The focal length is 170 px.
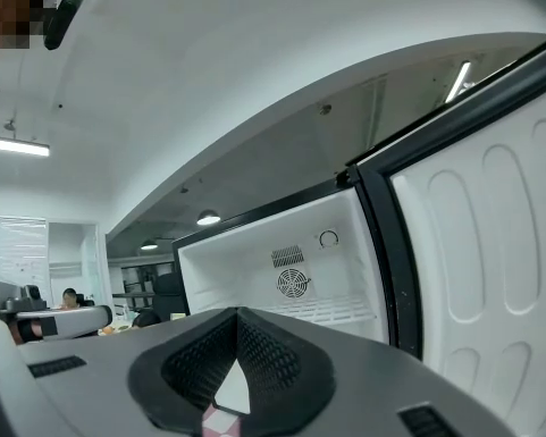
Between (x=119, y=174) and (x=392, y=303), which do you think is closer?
(x=392, y=303)

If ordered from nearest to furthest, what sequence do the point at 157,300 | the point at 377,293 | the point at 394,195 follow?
1. the point at 394,195
2. the point at 377,293
3. the point at 157,300

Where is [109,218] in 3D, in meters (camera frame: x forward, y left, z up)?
(2.248, 2.915, 0.042)

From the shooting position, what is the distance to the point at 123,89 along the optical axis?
1.507 m

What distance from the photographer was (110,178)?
240.9cm

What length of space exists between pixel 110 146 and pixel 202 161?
244.9 cm

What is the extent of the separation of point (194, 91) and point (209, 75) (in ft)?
0.764

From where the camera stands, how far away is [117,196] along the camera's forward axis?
7.095 ft

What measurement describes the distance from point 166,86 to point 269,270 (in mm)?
2725

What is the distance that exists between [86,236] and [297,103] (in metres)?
3.862

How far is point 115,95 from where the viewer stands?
1515 mm

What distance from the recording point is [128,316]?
1.152 m

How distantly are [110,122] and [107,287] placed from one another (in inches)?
112.19

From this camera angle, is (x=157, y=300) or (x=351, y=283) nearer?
(x=351, y=283)

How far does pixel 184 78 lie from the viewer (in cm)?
159.8

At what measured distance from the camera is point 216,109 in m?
1.347

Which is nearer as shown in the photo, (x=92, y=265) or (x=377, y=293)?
(x=377, y=293)

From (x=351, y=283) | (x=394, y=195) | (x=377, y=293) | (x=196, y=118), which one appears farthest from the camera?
(x=196, y=118)

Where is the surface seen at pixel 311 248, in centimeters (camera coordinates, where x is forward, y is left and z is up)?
(45.3, -10.3, -7.7)

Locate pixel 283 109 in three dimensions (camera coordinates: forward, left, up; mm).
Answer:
(1195, -100, 814)

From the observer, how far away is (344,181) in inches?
9.35

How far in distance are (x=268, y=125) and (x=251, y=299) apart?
1.295m

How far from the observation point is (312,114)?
2493mm
